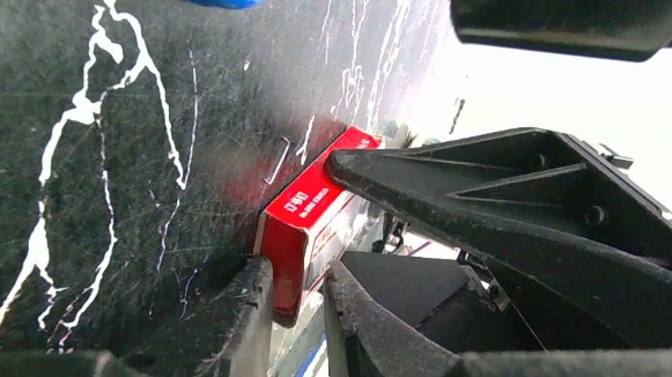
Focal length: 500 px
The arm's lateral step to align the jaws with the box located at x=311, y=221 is 0.4 centimetres right.
